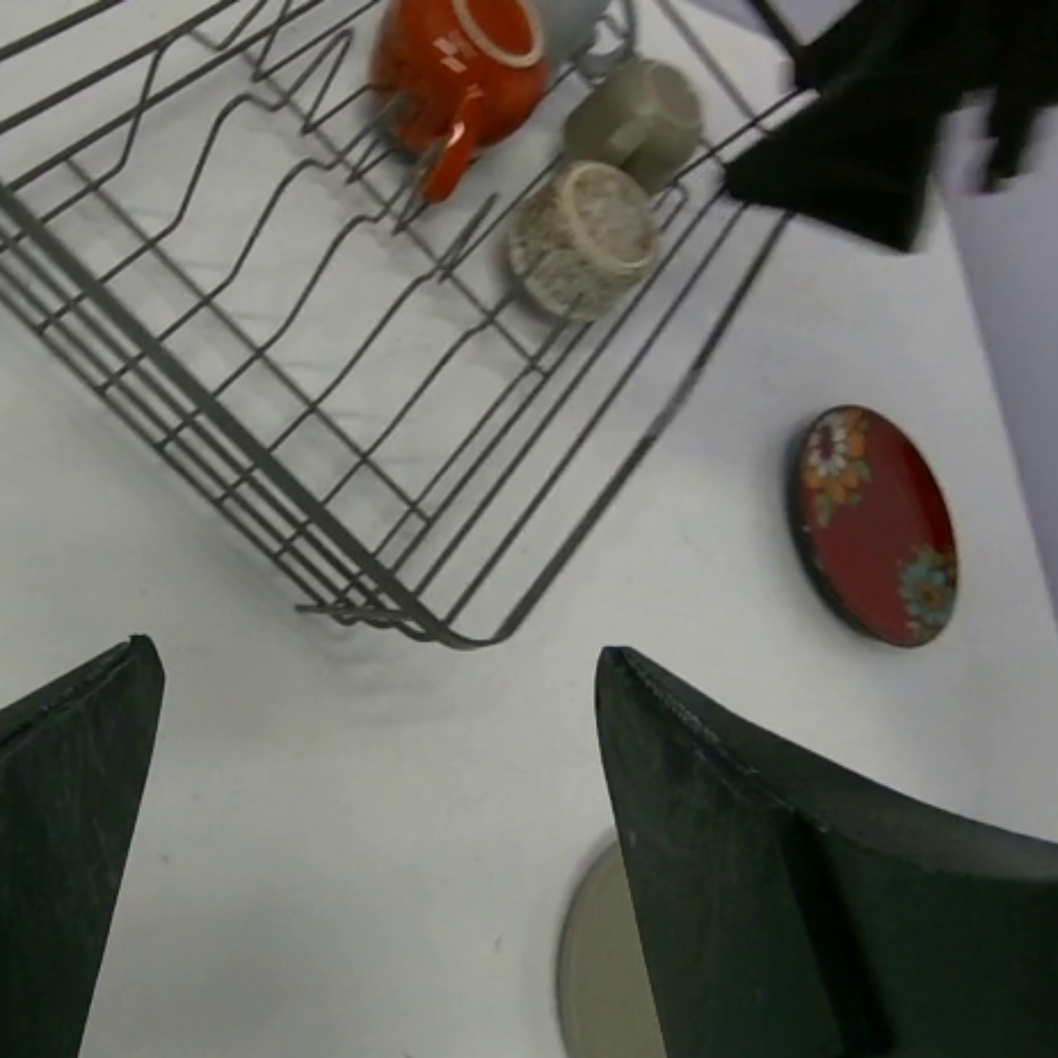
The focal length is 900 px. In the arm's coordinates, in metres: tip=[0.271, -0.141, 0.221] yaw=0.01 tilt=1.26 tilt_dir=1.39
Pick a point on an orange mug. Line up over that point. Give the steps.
Orange mug: at (462, 62)
Going straight down, the gripper lands at: (98, 764)
Gap right in the image ≈ 0.100 m
Gap up in the image ≈ 0.302 m
Image right, in the arm's axes = (cos(yaw), sin(yaw)) = (cos(0.01), sin(0.01)) = (1.000, 0.010)
Image up, in the arm's axes = (-sin(yaw), cos(yaw)) = (-0.010, 1.000)
Move = gap right × image right + gap up × image up = 0.100 × (1.000, 0.010) + 0.302 × (-0.010, 1.000) = (0.097, 0.303) m
Target = tip + move = (0.271, -0.141) + (0.097, 0.303) = (0.368, 0.162) m
Length of the move = √(0.097² + 0.303²) = 0.318 m
Already lined up (within 0.02 m)? 0.318 ≥ 0.02, so no
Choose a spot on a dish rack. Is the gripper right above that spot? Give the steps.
Dish rack: at (181, 195)
Going straight down, the gripper lands at: (98, 764)
Gap right in the image ≈ 0.003 m
Gap up in the image ≈ 0.243 m
Image right, in the arm's axes = (cos(yaw), sin(yaw)) = (cos(0.01), sin(0.01)) = (1.000, 0.010)
Image up, in the arm's axes = (-sin(yaw), cos(yaw)) = (-0.010, 1.000)
Move = gap right × image right + gap up × image up = 0.003 × (1.000, 0.010) + 0.243 × (-0.010, 1.000) = (0.001, 0.243) m
Target = tip + move = (0.271, -0.141) + (0.001, 0.243) = (0.272, 0.102) m
Length of the move = √(0.001² + 0.243²) = 0.243 m
Lined up (within 0.02 m)? 0.243 ≥ 0.02, so no
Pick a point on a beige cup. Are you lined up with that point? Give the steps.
Beige cup: at (638, 124)
Going straight down, the gripper lands at: (98, 764)
Gap right in the image ≈ 0.209 m
Gap up in the image ≈ 0.324 m
Image right, in the arm's axes = (cos(yaw), sin(yaw)) = (cos(0.01), sin(0.01)) = (1.000, 0.010)
Image up, in the arm's axes = (-sin(yaw), cos(yaw)) = (-0.010, 1.000)
Move = gap right × image right + gap up × image up = 0.209 × (1.000, 0.010) + 0.324 × (-0.010, 1.000) = (0.206, 0.326) m
Target = tip + move = (0.271, -0.141) + (0.206, 0.326) = (0.477, 0.185) m
Length of the move = √(0.206² + 0.326²) = 0.386 m
Lined up (within 0.02 m)? 0.386 ≥ 0.02, so no
